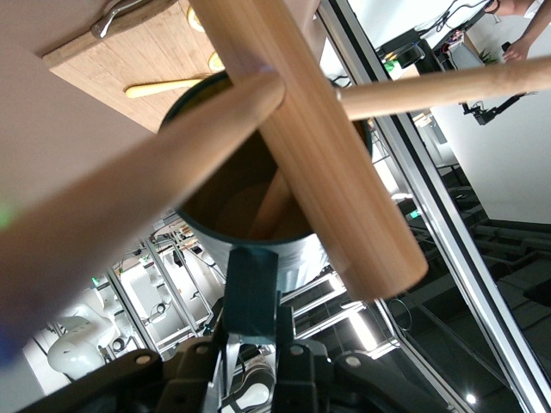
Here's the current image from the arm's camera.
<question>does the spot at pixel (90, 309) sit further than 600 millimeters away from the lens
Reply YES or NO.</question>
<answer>YES</answer>
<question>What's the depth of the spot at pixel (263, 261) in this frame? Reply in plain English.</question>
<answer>108 millimeters from the camera.</answer>
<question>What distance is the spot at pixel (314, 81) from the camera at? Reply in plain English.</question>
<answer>92 millimeters or so.</answer>
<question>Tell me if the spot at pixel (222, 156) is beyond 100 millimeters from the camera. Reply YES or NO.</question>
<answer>NO</answer>
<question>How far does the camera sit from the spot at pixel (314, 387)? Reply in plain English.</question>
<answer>About 93 millimeters from the camera.</answer>
